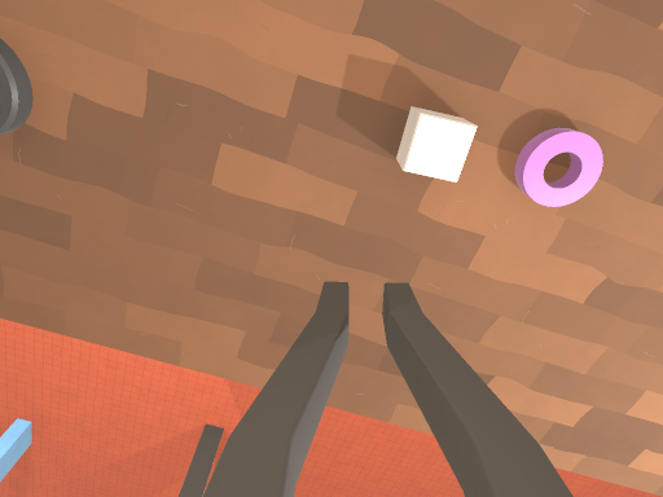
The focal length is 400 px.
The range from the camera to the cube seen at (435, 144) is 30.9 centimetres.
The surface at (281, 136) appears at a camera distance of 35.5 centimetres.
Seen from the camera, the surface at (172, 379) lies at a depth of 140.7 centimetres.
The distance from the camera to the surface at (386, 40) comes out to 31.9 centimetres.
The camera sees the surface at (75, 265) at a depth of 41.9 centimetres.
